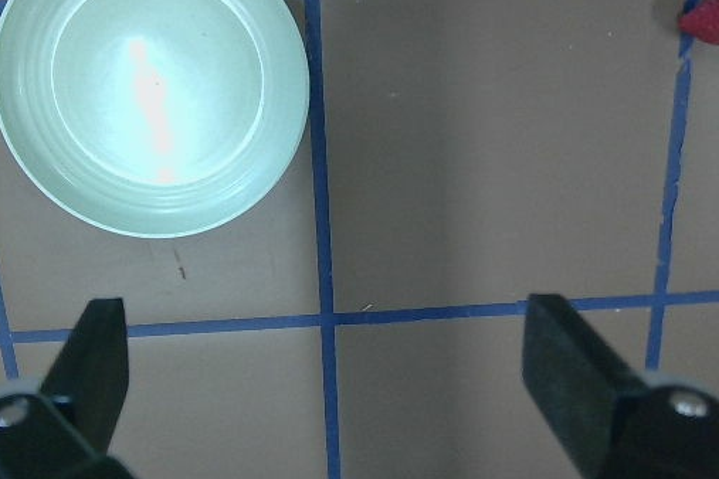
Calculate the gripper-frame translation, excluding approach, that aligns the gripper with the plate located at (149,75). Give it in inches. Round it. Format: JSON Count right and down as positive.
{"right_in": -4, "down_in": -1}
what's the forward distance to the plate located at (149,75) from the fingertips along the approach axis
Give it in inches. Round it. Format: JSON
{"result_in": 11}
